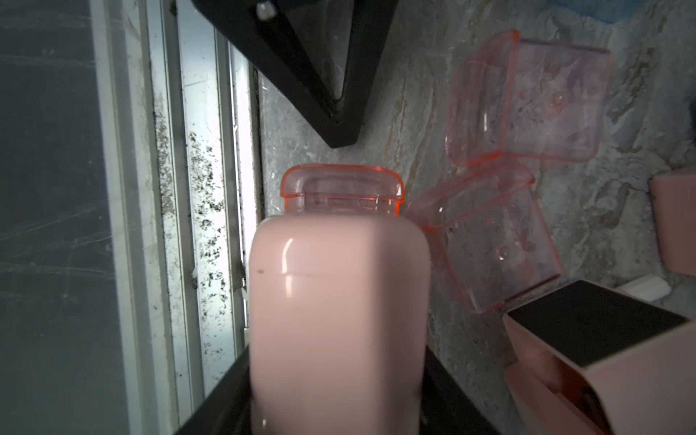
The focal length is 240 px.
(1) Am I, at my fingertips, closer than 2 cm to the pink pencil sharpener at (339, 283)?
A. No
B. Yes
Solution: A
